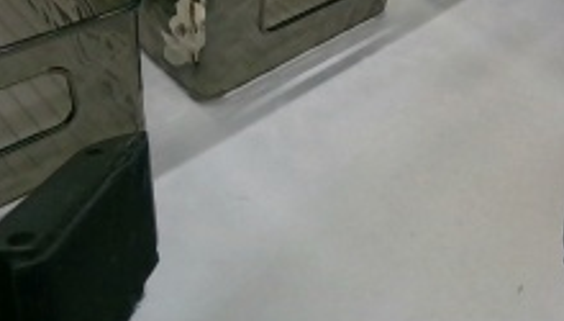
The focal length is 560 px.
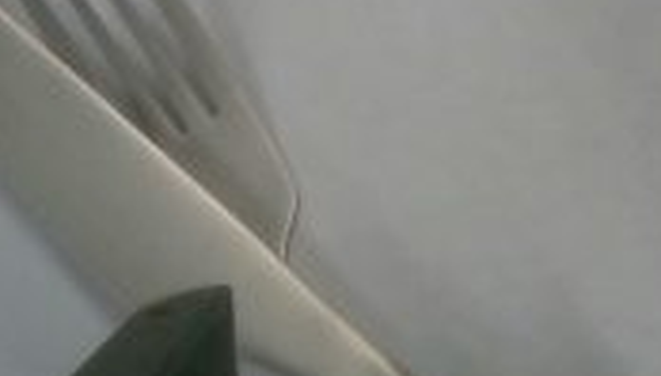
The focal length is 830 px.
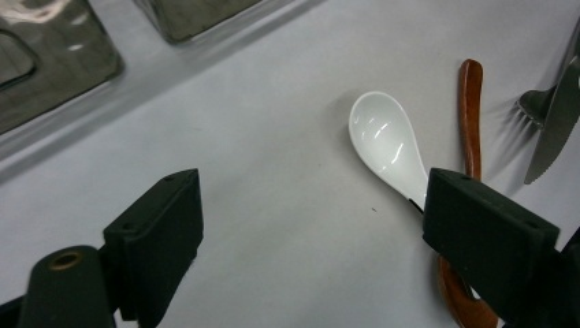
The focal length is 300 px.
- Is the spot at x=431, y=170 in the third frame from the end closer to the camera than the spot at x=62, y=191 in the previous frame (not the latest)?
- No
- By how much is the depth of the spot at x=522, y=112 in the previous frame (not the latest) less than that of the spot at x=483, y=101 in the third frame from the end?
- 6.6 inches
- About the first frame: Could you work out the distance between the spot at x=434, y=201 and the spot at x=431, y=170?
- Approximately 0.7 inches
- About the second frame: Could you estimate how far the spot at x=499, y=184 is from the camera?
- Approximately 5.5 inches
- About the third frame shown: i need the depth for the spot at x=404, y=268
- Approximately 6.9 inches
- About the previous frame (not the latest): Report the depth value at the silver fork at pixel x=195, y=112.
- Approximately 5.7 inches
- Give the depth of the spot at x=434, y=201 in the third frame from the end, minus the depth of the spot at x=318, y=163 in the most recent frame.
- 3.0 inches
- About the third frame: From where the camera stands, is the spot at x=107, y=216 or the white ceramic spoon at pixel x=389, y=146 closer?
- The spot at x=107, y=216
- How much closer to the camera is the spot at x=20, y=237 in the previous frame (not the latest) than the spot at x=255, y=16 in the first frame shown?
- 4.6 inches
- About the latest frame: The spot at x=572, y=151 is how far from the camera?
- Approximately 8.6 inches
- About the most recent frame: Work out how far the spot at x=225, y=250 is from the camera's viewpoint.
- Approximately 6.4 inches
